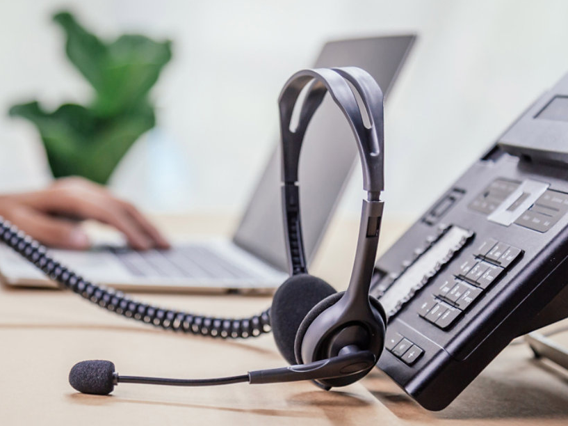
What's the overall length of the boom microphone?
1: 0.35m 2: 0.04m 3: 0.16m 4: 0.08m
3
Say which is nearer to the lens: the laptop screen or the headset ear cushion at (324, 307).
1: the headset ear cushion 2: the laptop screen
1
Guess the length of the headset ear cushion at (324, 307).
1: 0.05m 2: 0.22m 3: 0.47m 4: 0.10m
1
